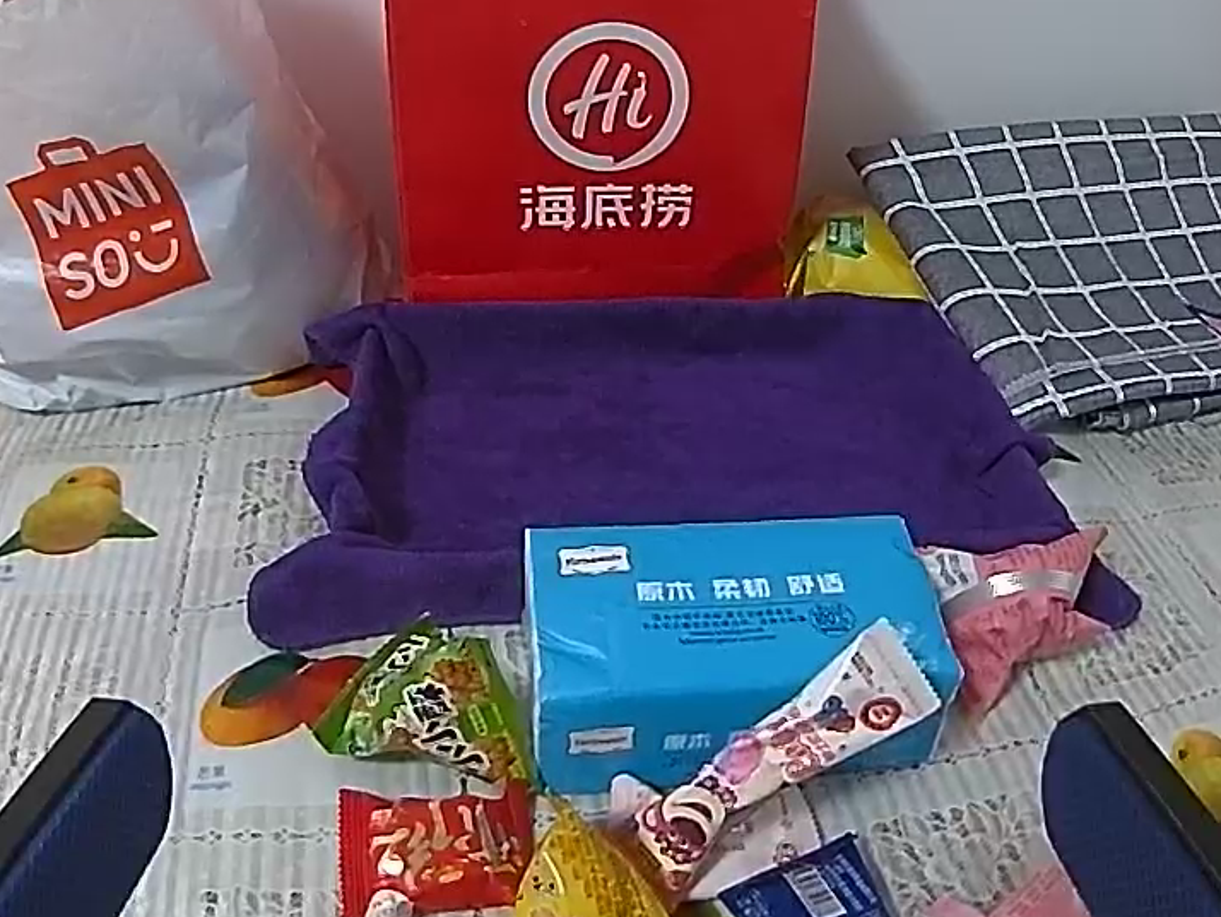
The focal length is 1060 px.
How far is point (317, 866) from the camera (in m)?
0.341
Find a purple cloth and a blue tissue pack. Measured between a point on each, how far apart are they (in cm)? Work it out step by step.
Purple cloth: pixel (488, 421), depth ≈ 55.5 cm
Blue tissue pack: pixel (669, 638), depth ≈ 36.3 cm
Difference across the image ≈ 11.2 cm
Depth difference = 55.5 − 36.3 = 19.2 cm
Total distance = √(difference across the image² + depth difference²) = √(11.2² + 19.2²) = 22.2 cm
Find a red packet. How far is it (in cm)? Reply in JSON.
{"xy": [412, 854], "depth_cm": 32.6}
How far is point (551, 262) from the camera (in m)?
0.591
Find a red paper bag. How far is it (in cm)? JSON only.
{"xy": [602, 28], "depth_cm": 51.1}
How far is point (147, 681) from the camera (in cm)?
40.2
